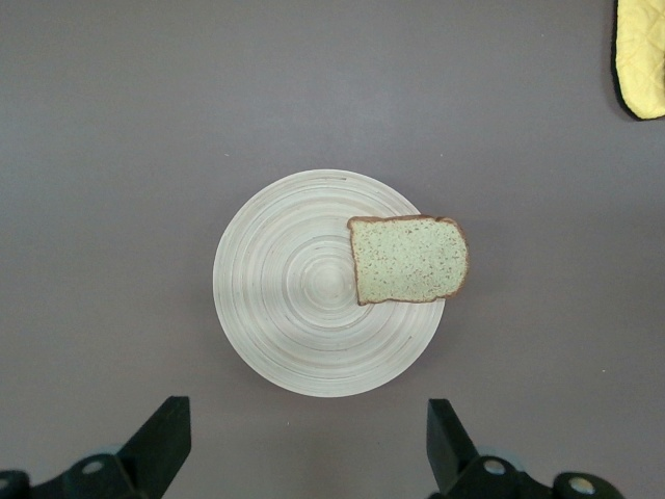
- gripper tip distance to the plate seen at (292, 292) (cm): 38.2
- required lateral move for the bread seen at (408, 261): right
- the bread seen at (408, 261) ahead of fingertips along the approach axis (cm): 33.4
